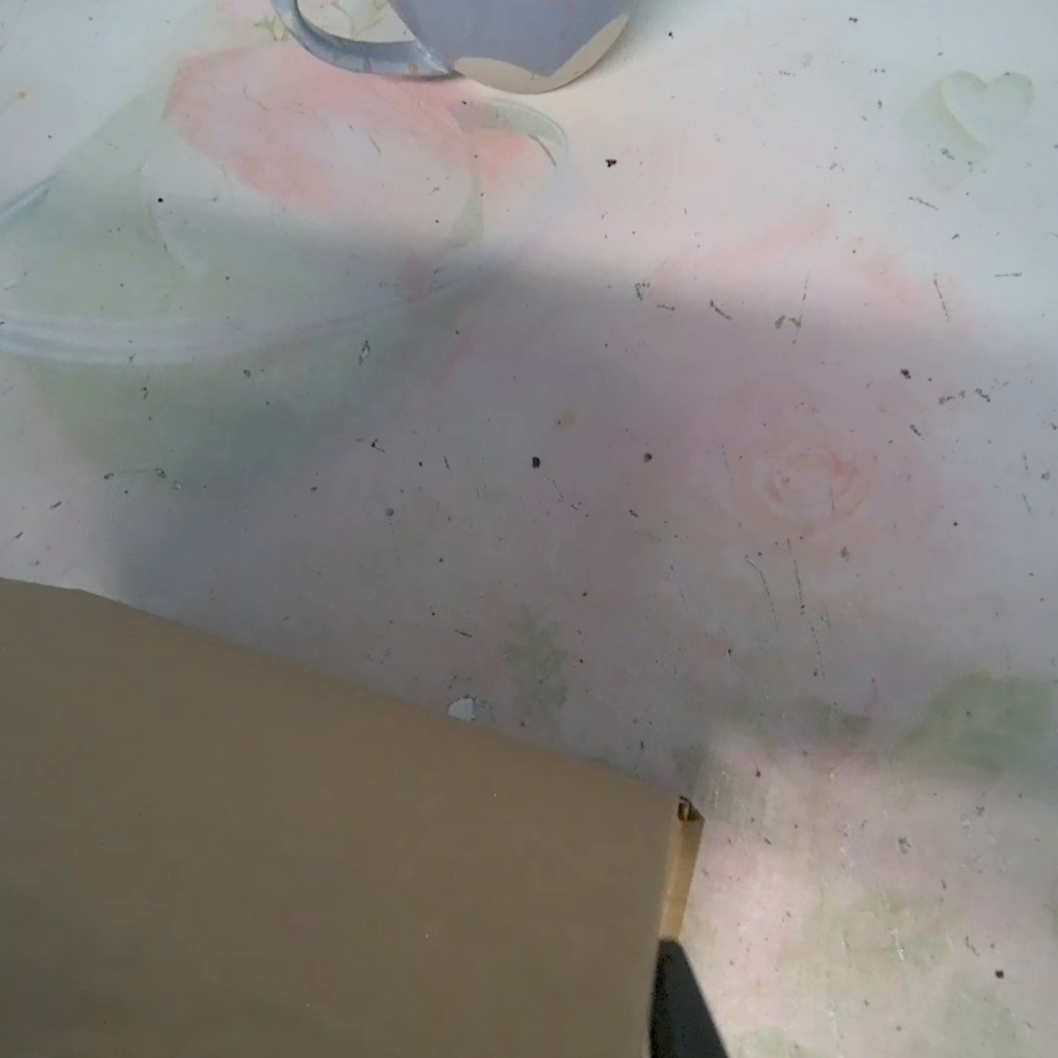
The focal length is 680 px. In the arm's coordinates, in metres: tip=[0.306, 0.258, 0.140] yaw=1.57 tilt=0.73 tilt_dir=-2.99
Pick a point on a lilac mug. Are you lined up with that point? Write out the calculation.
Lilac mug: at (511, 18)
Where the gripper would land if lowered straight down: (598, 978)
Gap right in the picture ≈ -0.039 m
Gap up in the picture ≈ 0.257 m
Picture right, in the arm's axes = (cos(yaw), sin(yaw)) = (cos(1.57), sin(1.57)) = (0.001, 1.000)
Picture up, in the arm's axes = (-sin(yaw), cos(yaw)) = (-1.000, 0.001)
Move = gap right × picture right + gap up × picture up = -0.039 × (0.001, 1.000) + 0.257 × (-1.000, 0.001) = (-0.257, -0.039) m
New position = tip + move = (0.306, 0.258) + (-0.257, -0.039) = (0.049, 0.219) m
Distance to move = √((-0.257)² + (-0.039)²) = 0.260 m
Lined up (within 0.02 m)? 0.260 ≥ 0.02, so no
